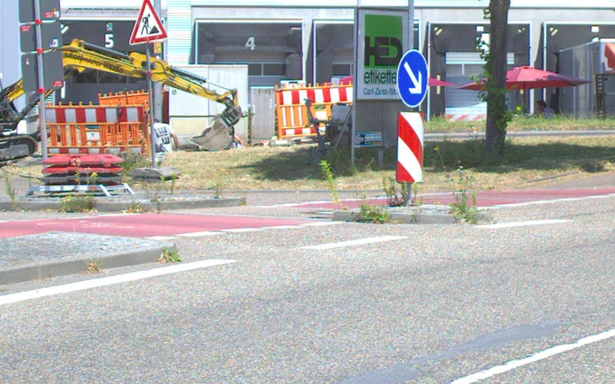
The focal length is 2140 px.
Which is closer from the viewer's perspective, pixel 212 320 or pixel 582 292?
pixel 212 320

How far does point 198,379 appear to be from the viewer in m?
11.1

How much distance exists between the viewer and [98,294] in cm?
1504

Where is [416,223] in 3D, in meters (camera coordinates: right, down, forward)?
(1.10, 0.32, 21.65)

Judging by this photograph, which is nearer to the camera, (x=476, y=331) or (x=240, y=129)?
(x=476, y=331)

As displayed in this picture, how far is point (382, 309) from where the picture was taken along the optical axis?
1443cm

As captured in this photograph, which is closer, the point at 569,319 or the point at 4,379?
the point at 4,379

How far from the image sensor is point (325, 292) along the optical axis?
15.3m

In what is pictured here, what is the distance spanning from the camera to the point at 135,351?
12311mm

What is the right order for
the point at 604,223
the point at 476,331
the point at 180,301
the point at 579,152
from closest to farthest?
1. the point at 476,331
2. the point at 180,301
3. the point at 604,223
4. the point at 579,152

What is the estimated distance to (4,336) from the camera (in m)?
12.7

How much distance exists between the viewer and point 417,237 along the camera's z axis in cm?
1971

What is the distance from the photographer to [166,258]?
17035 millimetres

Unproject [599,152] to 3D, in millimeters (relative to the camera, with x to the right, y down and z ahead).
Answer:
(4736, -630, 34598)

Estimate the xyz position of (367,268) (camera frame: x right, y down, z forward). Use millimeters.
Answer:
(477, 602, 17053)

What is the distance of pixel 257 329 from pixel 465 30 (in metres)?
57.1

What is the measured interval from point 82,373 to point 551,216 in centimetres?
1210

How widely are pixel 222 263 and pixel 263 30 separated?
174 feet

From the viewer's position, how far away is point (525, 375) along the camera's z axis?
11363 millimetres

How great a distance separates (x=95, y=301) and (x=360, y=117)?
2345 centimetres

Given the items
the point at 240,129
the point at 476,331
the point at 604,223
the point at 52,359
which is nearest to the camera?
the point at 52,359

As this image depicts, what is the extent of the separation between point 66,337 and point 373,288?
3355 millimetres

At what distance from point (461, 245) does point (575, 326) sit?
545cm
